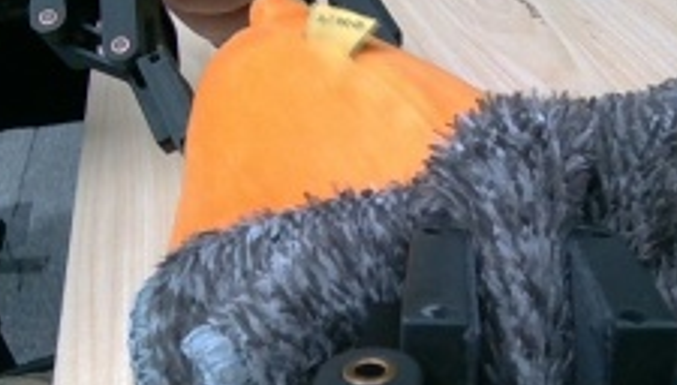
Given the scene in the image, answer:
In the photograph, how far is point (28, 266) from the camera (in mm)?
1377

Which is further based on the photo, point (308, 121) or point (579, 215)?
point (308, 121)

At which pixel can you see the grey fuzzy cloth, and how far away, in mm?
[561,181], 87 mm

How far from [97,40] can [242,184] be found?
10.4 centimetres

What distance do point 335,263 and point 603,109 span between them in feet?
0.145

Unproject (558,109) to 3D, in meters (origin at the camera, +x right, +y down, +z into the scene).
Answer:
(0.032, -0.012, 0.091)

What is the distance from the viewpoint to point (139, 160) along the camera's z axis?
0.350 metres

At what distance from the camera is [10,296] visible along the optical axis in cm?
132.4

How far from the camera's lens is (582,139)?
8.8 cm

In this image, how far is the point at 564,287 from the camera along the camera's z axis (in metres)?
0.082

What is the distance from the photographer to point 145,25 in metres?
0.199

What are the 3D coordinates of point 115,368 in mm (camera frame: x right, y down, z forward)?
(-79, 64, 250)

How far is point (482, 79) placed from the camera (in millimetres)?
341

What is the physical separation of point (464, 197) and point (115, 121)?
1.074 ft

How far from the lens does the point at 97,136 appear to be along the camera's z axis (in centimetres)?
37.6

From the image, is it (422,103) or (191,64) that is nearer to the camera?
(422,103)

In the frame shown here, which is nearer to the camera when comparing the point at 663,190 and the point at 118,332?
the point at 663,190

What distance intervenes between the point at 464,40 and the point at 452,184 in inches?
12.08
